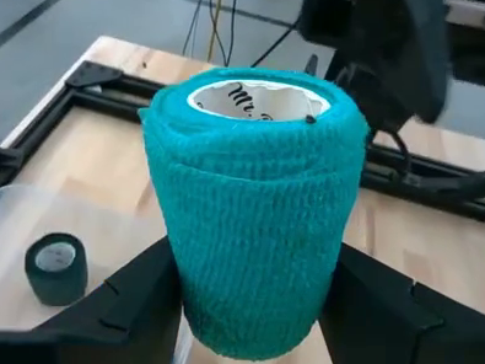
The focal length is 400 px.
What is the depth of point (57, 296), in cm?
33.7
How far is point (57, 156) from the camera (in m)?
0.47
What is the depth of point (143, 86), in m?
0.56
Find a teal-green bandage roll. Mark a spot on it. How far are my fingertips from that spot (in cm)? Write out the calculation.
Where the fingertips would meet: at (248, 246), depth ≈ 11.0 cm
Teal-green bandage roll: at (256, 130), depth ≈ 6.3 cm
Ahead = object depth − fingertip depth = 6.3 − 11.0 = -4.7 cm
Right of the fingertips ≈ -0.3 cm
Down from the fingertips ≈ -2.6 cm
Distance = √(ahead² + right² + down²) = √((-4.7)² + (-0.3)² + (-2.6)²) = 5.4 cm
